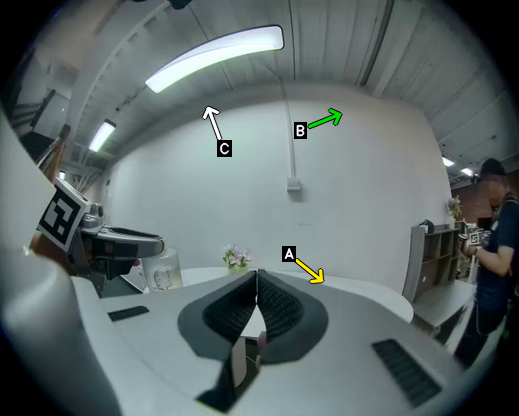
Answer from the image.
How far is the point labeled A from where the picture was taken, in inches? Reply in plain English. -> Approximately 22.8 in.
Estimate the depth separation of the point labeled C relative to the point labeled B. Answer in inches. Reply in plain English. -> By about 10.5 in.
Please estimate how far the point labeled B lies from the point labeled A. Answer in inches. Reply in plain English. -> About 47.7 in apart.
